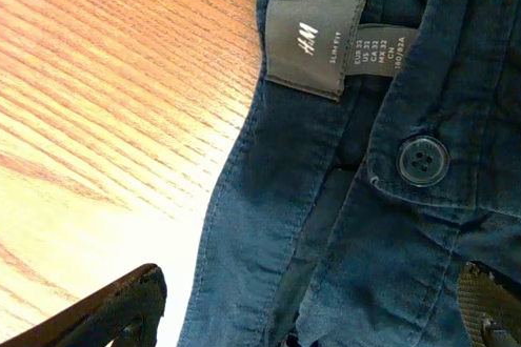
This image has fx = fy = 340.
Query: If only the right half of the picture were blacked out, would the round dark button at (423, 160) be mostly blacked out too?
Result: yes
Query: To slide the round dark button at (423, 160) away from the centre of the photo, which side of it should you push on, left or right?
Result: left
